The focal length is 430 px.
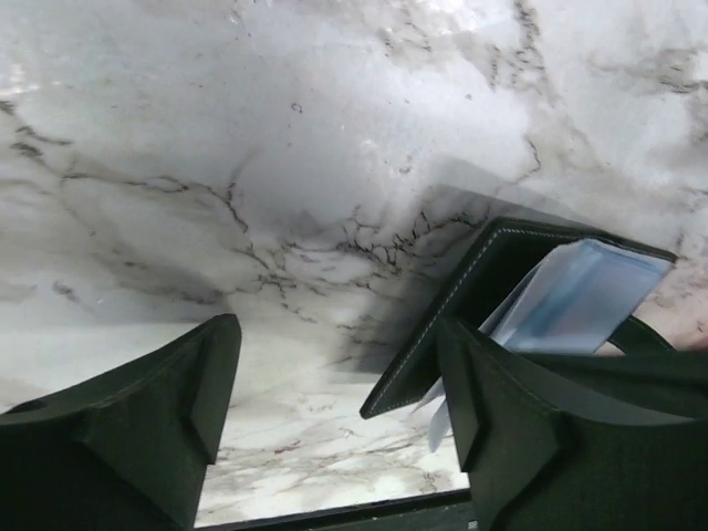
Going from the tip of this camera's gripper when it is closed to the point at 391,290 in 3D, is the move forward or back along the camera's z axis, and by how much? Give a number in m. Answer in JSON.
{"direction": "forward", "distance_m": 0.025}

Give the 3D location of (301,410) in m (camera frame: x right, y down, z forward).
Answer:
(-0.027, 0.067, 0.206)

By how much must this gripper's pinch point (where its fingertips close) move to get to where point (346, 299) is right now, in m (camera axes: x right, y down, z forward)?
(0.002, -0.008, 0.019)

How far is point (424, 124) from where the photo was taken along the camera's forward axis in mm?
132

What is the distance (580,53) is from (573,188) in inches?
2.11

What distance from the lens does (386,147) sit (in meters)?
0.133

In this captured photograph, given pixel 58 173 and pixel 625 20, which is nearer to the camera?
pixel 58 173

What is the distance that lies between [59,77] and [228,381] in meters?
0.091

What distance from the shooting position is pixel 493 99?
135mm

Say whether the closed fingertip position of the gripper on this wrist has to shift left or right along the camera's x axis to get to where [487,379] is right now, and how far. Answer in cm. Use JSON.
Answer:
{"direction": "right", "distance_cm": 3.7}

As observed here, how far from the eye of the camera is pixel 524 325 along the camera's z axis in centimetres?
20.3

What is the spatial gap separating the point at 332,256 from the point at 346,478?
0.176 metres

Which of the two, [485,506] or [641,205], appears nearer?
[485,506]

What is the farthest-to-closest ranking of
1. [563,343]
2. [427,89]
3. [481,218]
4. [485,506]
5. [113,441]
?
[563,343]
[481,218]
[427,89]
[485,506]
[113,441]

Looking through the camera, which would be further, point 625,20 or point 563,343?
point 563,343

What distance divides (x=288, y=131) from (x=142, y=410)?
3.10 inches

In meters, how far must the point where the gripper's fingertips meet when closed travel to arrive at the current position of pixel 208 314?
0.046

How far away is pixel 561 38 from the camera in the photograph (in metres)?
0.129

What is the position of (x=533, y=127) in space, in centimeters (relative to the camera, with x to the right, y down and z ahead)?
(6.0, -4.9, 14.7)

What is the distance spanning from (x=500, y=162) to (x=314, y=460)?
7.25 inches

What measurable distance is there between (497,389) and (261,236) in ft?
0.276

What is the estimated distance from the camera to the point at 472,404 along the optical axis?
0.367 ft

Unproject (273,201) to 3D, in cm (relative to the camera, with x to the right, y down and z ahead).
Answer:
(-2.6, -2.1, 13.2)

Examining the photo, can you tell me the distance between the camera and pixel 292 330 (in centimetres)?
16.9

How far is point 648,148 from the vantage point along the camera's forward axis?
6.76 inches

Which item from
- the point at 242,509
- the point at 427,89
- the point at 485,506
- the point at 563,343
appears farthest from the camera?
the point at 242,509

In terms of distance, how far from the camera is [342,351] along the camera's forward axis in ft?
0.617
